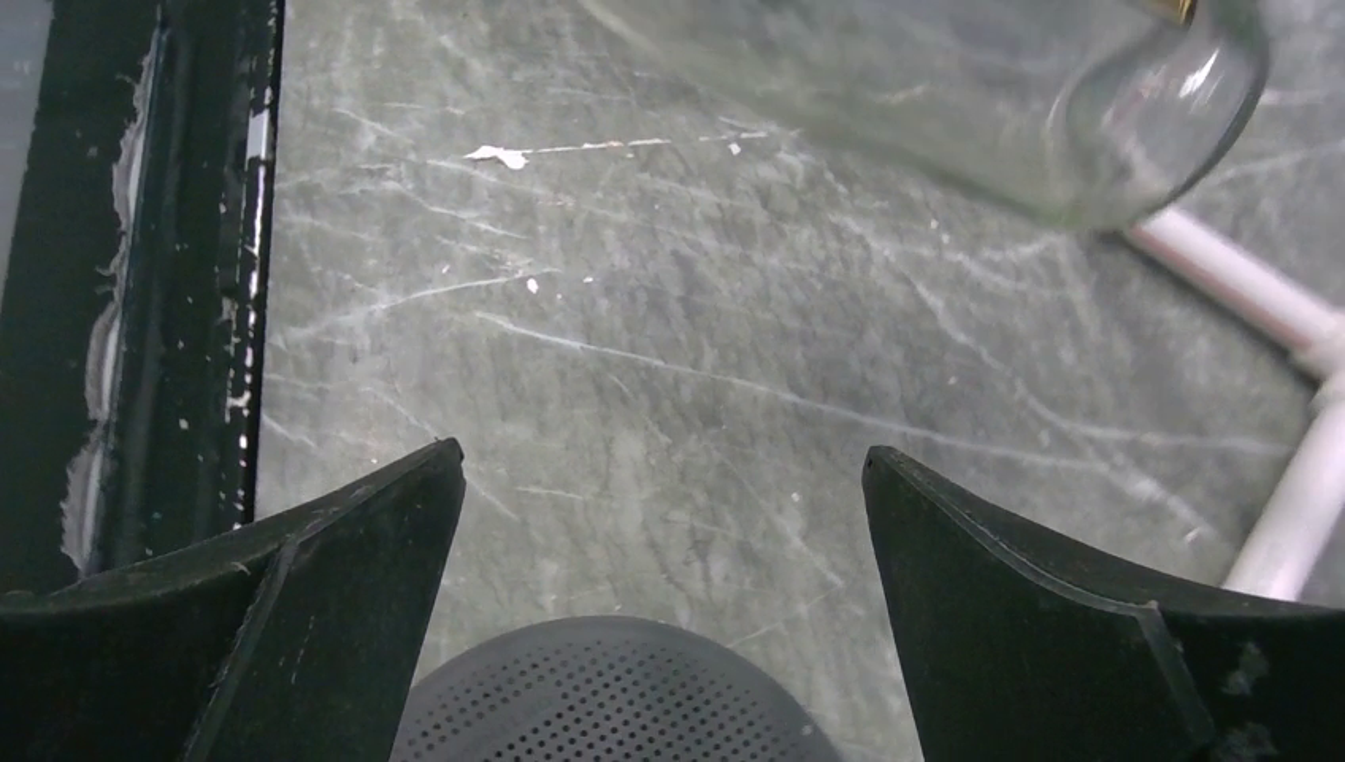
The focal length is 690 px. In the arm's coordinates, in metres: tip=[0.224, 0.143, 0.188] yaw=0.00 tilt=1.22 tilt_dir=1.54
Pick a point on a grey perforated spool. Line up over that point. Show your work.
Grey perforated spool: pixel (595, 689)
Where the gripper would land: (641, 550)
Gap right in the image ≈ -0.017 m
Gap up in the image ≈ -0.054 m
Image right, in the arm's axes = (cos(yaw), sin(yaw)) = (cos(0.00), sin(0.00)) = (1.000, 0.000)
Image up, in the arm's axes = (-sin(yaw), cos(yaw)) = (0.000, 1.000)
Move = gap right * image right + gap up * image up = -0.017 * (1.000, 0.000) + (-0.054) * (0.000, 1.000) = (-0.017, -0.054) m
Goal = tip + move = (0.224, 0.143) + (-0.017, -0.054) = (0.207, 0.089) m
Length of the move = sqrt((-0.017)^2 + (-0.054)^2) = 0.057 m
Lined up before the move (within 0.02 m)? 0.057 >= 0.02, so no
